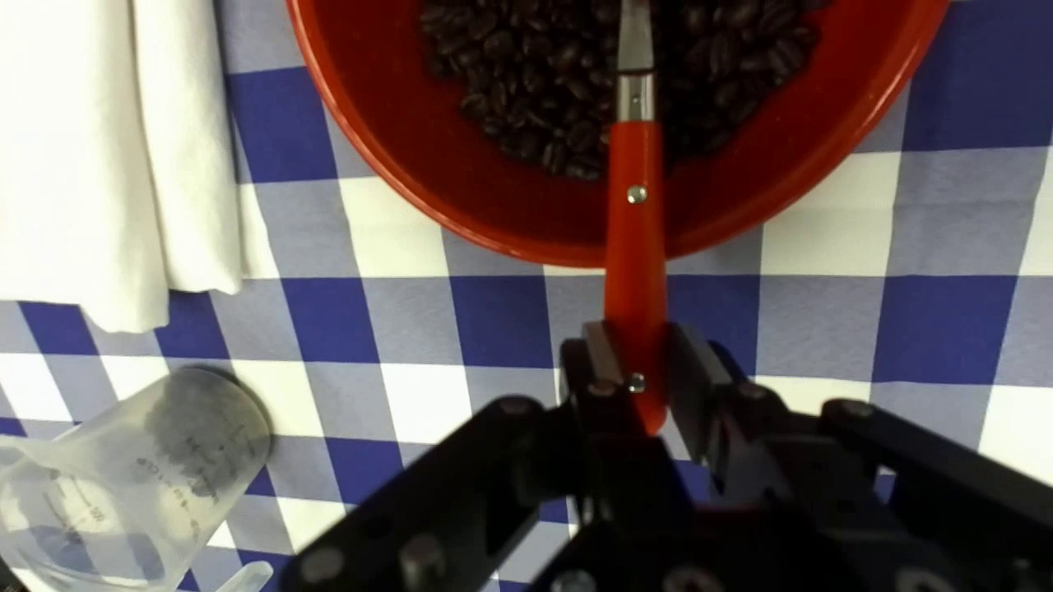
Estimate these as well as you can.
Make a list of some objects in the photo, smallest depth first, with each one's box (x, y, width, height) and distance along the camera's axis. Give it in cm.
1. dark coffee bean: [768, 36, 39, 42]; 17.0 cm
2. dark coffee bean: [740, 51, 31, 21]; 17.4 cm
3. dark coffee bean: [709, 30, 32, 48]; 17.5 cm
4. dark coffee bean: [713, 80, 29, 29]; 17.8 cm
5. red bowl: [287, 0, 661, 266]; 18.5 cm
6. dark coffee bean: [552, 40, 30, 32]; 18.8 cm
7. dark coffee bean: [565, 78, 28, 25]; 19.0 cm
8. dark coffee bean: [522, 34, 31, 24]; 19.0 cm
9. dark coffee bean: [467, 11, 31, 29]; 19.1 cm
10. dark coffee bean: [484, 30, 31, 31]; 19.2 cm
11. dark coffee bean: [567, 121, 31, 32]; 19.4 cm
12. dark coffee bean: [436, 35, 34, 22]; 19.7 cm
13. dark coffee bean: [541, 140, 28, 35]; 19.9 cm
14. dark coffee bean: [460, 94, 30, 25]; 20.3 cm
15. clear plastic measuring cup: [0, 368, 271, 224]; 23.2 cm
16. white cloth towel: [0, 0, 242, 332]; 23.4 cm

